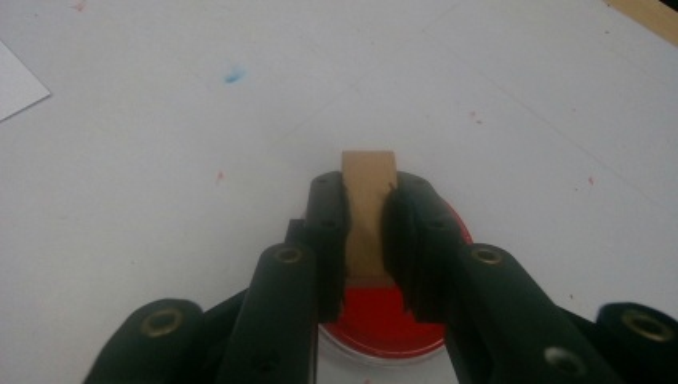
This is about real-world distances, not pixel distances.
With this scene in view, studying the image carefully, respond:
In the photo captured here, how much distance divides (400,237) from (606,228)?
0.532 feet

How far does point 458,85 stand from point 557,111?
0.066m

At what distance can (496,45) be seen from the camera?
232 millimetres

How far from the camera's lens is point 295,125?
0.181 metres

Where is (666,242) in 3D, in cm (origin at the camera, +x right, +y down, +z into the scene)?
(17.9, 2.8, 18.8)

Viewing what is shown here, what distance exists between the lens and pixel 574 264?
0.571 ft

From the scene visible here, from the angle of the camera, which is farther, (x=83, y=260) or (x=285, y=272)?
(x=83, y=260)

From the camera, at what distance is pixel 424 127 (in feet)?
0.636

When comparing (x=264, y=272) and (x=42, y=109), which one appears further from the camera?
(x=42, y=109)

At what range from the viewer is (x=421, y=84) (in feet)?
0.679

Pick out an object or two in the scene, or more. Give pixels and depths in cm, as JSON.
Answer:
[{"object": "small wooden stamp block", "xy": [368, 192], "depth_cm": 10.2}]

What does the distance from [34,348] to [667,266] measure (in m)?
0.290

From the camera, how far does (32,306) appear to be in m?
0.130

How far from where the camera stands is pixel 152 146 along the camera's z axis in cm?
16.4

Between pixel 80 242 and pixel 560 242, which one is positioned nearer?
pixel 80 242

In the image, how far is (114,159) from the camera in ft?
0.518

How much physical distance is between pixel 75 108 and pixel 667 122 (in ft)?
1.141

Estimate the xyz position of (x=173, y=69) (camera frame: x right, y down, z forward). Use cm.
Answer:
(-8.7, -6.5, 18.3)
